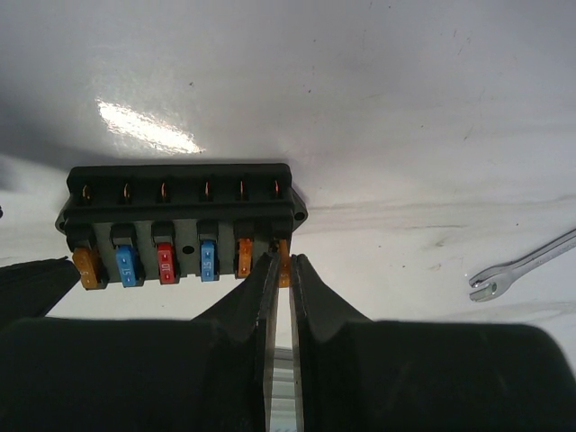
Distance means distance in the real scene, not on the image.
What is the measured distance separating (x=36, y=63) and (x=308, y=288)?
12.3 centimetres

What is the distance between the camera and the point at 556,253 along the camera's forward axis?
0.25m

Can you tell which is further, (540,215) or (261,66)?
(540,215)

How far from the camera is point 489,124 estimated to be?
0.17 metres

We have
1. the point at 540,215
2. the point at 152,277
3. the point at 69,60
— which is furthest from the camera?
the point at 540,215

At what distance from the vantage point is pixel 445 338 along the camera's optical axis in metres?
0.03

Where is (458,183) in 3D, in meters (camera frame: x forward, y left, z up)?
(0.194, -0.093, 0.020)

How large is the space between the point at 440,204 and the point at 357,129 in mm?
76

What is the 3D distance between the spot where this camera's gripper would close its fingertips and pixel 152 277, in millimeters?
55

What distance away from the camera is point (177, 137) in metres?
0.15

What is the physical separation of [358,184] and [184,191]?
0.09m

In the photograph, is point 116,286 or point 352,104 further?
point 116,286

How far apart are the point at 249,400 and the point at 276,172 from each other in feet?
0.36

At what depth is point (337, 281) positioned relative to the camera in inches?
9.16

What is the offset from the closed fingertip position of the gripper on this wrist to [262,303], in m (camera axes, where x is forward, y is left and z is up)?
(-0.057, 0.002, -0.004)

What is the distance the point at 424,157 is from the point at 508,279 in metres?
0.14

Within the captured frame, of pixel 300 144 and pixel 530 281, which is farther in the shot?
pixel 530 281

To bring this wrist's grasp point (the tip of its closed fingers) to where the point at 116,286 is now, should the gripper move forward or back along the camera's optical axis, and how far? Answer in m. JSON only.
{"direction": "forward", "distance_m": 0.054}

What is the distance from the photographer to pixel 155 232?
0.458 ft

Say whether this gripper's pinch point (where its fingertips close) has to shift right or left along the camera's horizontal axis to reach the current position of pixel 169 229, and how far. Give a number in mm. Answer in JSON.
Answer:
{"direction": "left", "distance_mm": 43}

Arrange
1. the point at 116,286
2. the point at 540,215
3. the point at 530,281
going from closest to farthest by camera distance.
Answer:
the point at 116,286 → the point at 540,215 → the point at 530,281

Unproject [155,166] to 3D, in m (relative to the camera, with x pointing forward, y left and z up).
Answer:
(0.154, 0.059, 0.023)

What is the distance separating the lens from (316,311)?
0.08 metres

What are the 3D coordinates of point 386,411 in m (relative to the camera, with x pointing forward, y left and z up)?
(0.030, -0.008, -0.017)

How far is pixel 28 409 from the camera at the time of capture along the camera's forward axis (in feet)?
0.09

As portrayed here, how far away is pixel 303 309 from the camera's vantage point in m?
0.09

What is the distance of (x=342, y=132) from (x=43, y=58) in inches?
4.67
